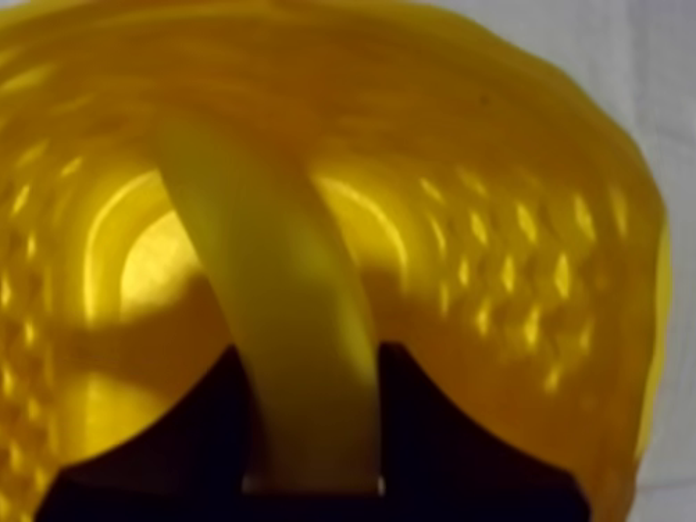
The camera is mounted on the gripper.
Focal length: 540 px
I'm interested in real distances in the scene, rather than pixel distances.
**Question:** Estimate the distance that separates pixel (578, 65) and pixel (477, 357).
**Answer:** 0.137 meters.

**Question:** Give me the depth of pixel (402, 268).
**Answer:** 0.195 meters.

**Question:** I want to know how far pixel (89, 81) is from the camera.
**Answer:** 0.108 meters.

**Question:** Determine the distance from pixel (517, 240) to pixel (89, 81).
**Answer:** 0.121 meters.

